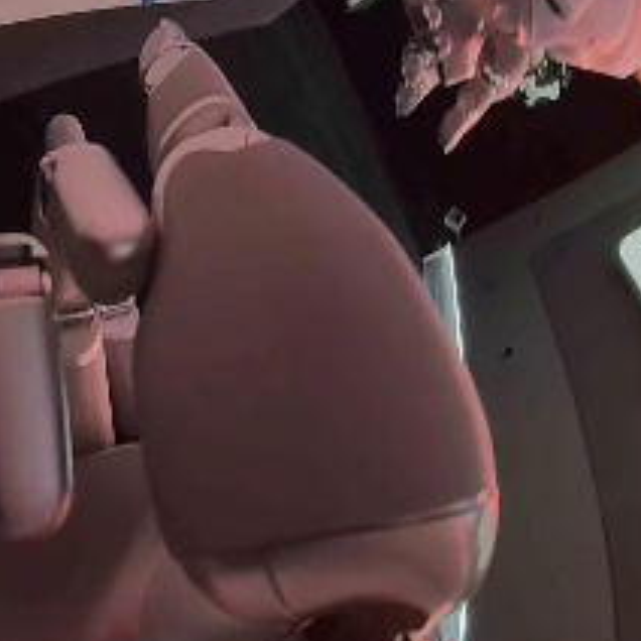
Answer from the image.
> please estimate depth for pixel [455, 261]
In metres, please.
3.025 metres
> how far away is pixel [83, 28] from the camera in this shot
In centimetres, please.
20.5 centimetres
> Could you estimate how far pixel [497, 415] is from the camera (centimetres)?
196.9 centimetres
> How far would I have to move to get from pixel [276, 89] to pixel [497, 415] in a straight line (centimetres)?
156.0 centimetres
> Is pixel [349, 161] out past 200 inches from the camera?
nope
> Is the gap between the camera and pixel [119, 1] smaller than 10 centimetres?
nope
